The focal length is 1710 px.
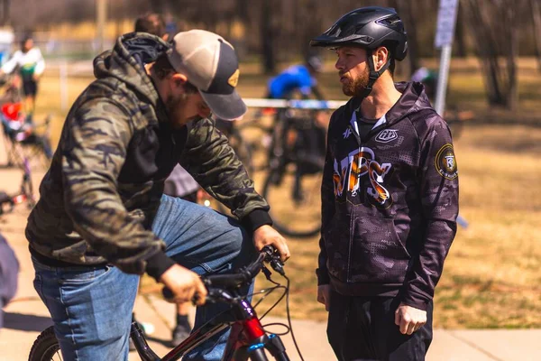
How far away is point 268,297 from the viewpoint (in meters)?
13.5

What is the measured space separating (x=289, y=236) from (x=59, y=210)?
11.8 m

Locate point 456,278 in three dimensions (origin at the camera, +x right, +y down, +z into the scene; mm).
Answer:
(1589, 835, 14625)

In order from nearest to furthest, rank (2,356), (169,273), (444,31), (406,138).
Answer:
(169,273) < (406,138) < (2,356) < (444,31)

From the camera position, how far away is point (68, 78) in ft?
254

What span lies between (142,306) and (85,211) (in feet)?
24.2

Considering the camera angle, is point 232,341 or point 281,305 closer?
point 232,341

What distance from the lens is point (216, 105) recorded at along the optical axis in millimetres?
5414

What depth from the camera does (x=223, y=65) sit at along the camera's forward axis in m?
5.42

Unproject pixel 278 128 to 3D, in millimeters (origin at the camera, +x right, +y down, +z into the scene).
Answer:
(86, -583, 19266)

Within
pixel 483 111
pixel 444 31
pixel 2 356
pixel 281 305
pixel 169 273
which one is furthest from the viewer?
pixel 483 111

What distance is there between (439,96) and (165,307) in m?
5.68

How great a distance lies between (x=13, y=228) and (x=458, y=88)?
5569 cm

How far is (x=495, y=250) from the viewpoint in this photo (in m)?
16.8

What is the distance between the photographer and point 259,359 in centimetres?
558

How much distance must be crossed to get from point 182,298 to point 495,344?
5.95m

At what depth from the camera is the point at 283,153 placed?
1855 cm

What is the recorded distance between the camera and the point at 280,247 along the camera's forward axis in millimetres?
6238

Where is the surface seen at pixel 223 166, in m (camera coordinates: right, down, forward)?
(-0.18, -0.05, 6.66)

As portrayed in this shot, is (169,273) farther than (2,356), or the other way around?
(2,356)

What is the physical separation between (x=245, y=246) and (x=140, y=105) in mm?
1141

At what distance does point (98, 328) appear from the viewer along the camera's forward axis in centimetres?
586

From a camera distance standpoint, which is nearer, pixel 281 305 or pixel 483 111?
pixel 281 305
